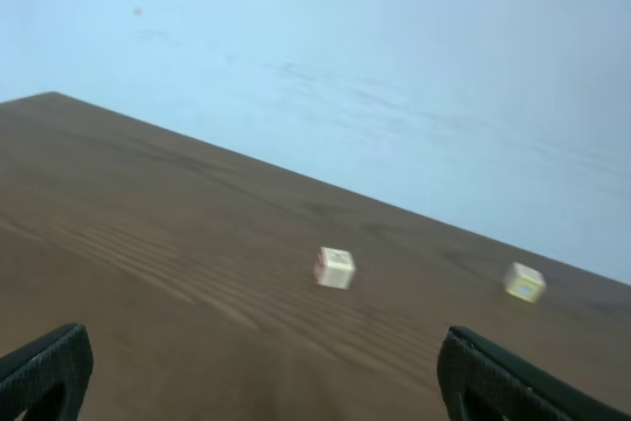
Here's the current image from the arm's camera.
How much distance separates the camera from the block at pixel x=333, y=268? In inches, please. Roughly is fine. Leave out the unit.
15
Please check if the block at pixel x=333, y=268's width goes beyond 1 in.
yes
